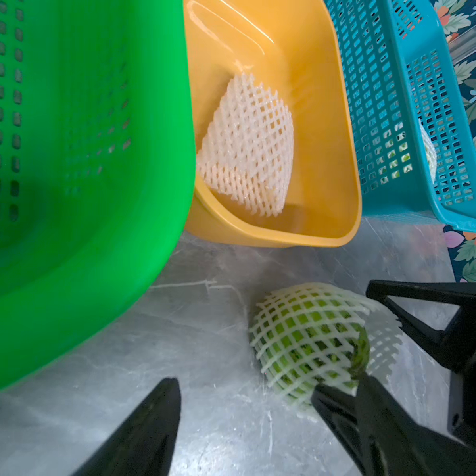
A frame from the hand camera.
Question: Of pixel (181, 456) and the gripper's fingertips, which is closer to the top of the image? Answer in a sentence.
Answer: The gripper's fingertips are nearer the top of the image than pixel (181, 456).

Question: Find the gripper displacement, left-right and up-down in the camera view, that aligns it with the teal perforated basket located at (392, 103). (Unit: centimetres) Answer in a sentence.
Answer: For a straight-on approach to the teal perforated basket located at (392, 103), shift the end effector 12.0 cm right and 8.2 cm up.

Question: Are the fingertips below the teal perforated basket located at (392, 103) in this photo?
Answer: Yes.

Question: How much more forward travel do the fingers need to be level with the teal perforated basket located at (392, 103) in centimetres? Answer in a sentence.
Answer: Moving straight along its axis, the tool tip reaches the level of the teal perforated basket located at (392, 103) after 23.5 cm.

